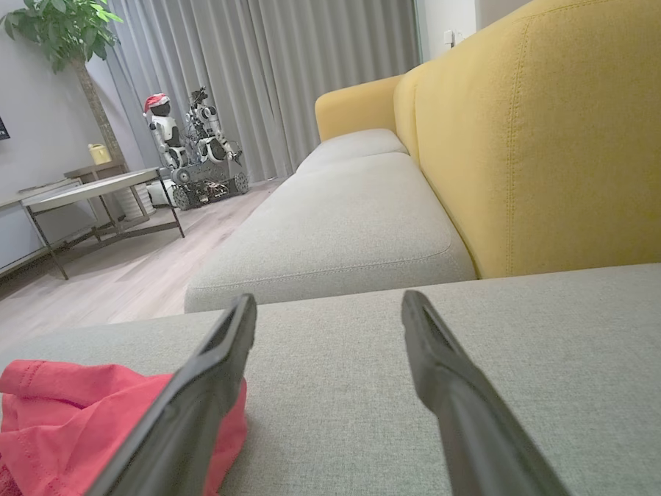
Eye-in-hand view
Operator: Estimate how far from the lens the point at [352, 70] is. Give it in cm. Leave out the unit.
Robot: 353.3
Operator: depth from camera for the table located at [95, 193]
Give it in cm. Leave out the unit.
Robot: 207.4
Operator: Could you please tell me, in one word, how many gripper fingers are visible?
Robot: Two
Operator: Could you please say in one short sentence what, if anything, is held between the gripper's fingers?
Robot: Nothing is held between the gripper's fingers.
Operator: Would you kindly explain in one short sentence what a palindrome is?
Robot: A palindrome is a word or phrase that reads the same forwards and backwards.
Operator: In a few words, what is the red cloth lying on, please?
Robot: On the grey sofa seat.
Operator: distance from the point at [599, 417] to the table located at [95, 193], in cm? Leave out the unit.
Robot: 243.5
